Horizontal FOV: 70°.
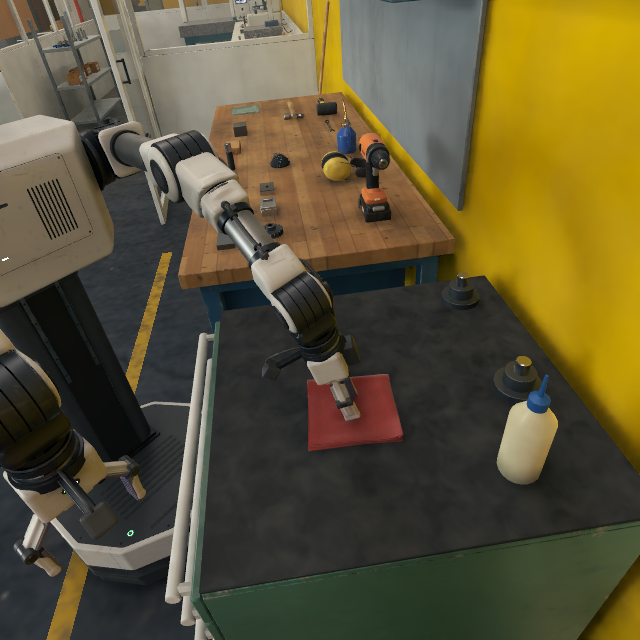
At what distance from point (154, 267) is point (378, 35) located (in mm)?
1972

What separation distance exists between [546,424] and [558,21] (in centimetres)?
63.8

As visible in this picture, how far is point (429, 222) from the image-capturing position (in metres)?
1.330

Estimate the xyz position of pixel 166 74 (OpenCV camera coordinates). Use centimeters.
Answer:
(-129.8, -207.6, 387.8)

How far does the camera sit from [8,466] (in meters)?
0.404

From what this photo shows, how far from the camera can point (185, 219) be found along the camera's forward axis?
11.755 ft

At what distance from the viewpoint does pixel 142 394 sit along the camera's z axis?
2.107m

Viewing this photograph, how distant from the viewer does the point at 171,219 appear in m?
3.603

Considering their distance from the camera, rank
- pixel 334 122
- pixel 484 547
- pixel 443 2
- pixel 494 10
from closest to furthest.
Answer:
pixel 484 547
pixel 494 10
pixel 443 2
pixel 334 122

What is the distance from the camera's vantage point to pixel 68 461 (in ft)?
1.441

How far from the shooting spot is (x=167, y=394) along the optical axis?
2.094 m

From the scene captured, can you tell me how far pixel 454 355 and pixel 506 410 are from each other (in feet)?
0.489

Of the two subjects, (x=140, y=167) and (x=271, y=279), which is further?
(x=140, y=167)

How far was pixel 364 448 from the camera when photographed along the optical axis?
72.2 centimetres

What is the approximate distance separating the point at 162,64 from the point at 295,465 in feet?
13.508

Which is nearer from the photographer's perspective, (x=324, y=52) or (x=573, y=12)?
(x=573, y=12)

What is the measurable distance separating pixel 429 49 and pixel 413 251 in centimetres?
55.5

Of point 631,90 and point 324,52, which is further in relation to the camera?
point 324,52

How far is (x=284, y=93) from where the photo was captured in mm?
4080

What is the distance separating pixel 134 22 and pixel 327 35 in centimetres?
164.6

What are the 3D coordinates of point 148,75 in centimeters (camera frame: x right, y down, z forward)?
(-144.6, -206.1, 386.6)

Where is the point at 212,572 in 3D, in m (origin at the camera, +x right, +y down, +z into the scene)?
(-0.139, 0.325, 0.591)

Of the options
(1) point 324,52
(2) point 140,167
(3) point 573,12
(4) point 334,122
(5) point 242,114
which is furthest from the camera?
(1) point 324,52
